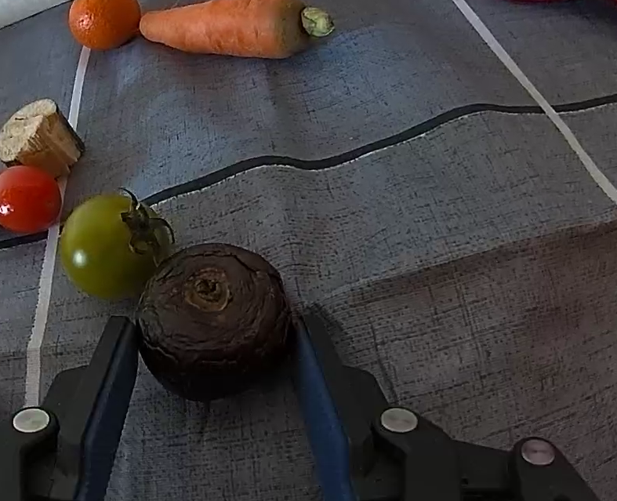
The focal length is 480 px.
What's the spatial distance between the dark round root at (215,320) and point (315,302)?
about 0.032 m
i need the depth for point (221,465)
about 0.115 m
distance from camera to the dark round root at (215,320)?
about 0.112 m
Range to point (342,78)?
about 0.185 m
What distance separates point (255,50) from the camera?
about 0.189 m
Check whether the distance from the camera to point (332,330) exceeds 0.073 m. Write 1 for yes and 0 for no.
1
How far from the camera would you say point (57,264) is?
about 0.155 m
